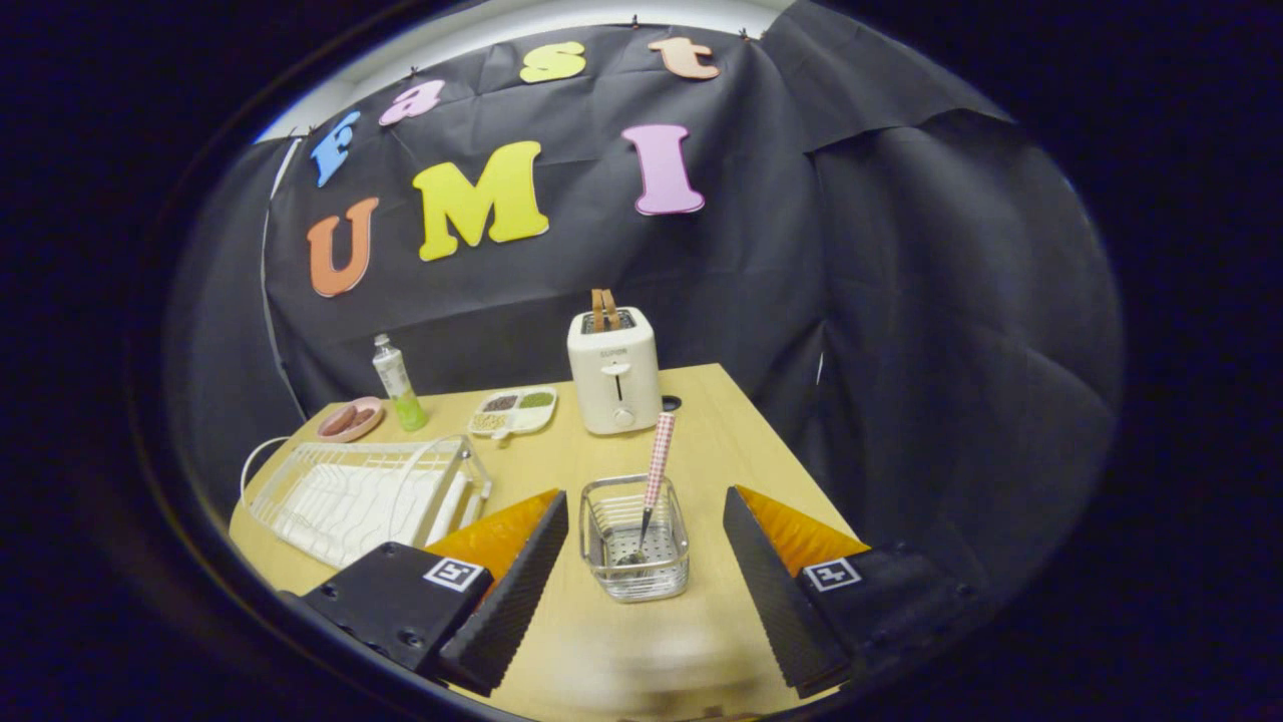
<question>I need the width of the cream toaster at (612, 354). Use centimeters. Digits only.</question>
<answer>11.7</answer>
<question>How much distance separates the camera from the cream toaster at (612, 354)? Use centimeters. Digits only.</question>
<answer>42.2</answer>
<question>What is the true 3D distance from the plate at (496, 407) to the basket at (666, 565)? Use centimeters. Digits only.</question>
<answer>49.0</answer>
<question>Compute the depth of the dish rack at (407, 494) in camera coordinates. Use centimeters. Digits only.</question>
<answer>31.8</answer>
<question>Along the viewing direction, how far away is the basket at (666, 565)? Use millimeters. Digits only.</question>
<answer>178</answer>
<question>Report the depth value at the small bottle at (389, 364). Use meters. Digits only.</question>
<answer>0.452</answer>
